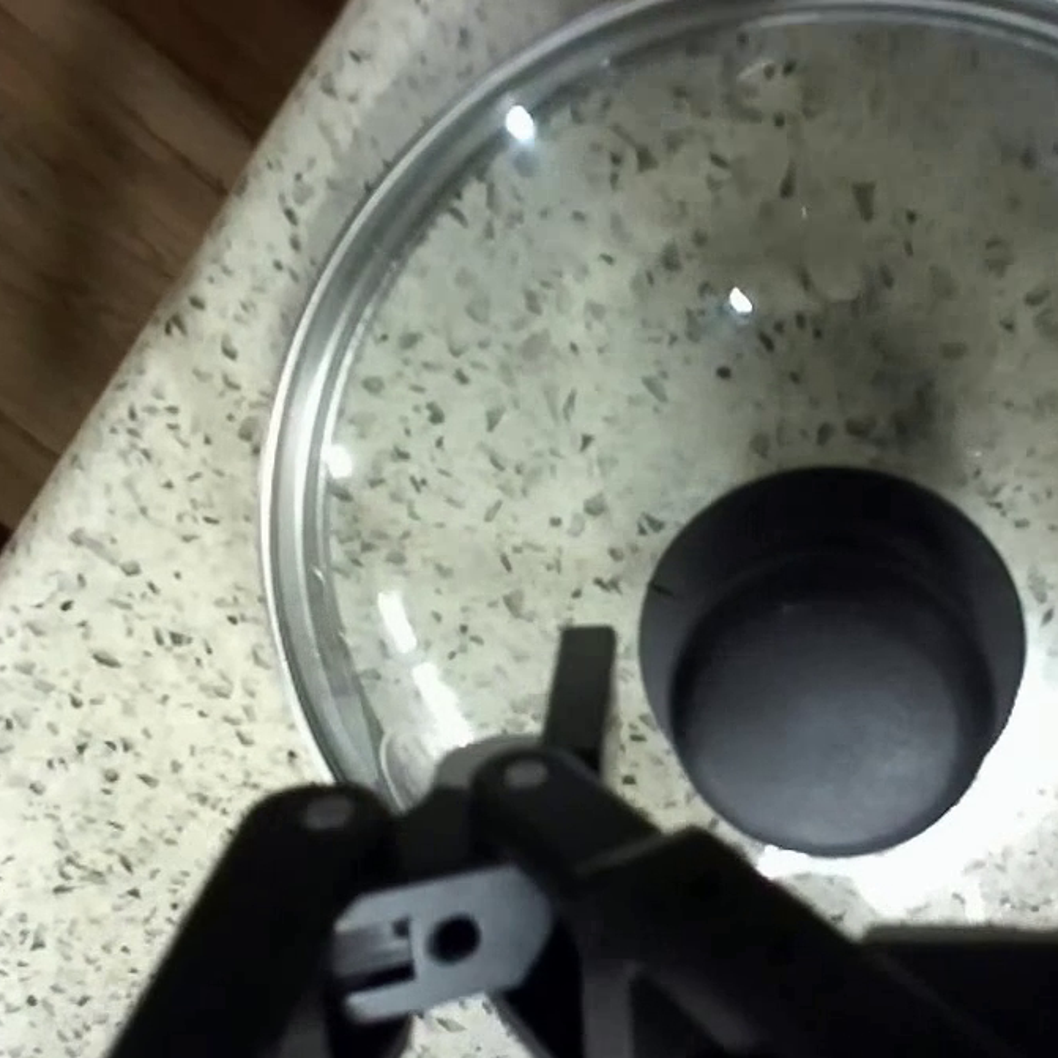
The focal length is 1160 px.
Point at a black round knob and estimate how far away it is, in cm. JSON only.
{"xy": [830, 636], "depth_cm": 14.2}
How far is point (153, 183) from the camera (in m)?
1.05
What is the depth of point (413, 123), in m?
0.18
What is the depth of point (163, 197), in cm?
105.0
